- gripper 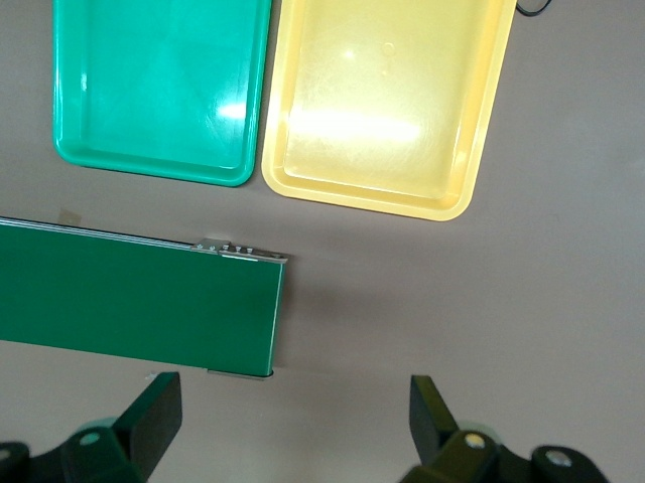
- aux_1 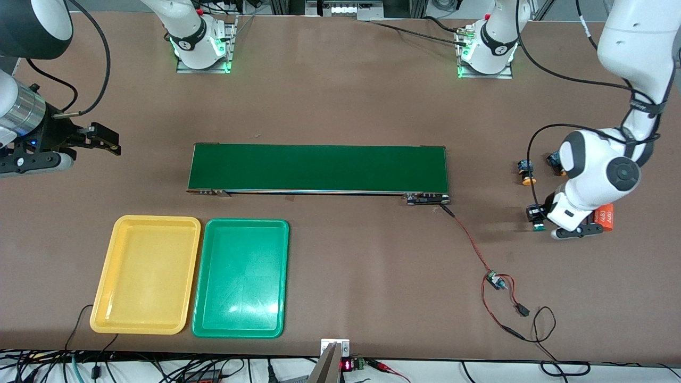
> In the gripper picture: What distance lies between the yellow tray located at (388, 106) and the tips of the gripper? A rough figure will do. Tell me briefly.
Approximately 41 cm.
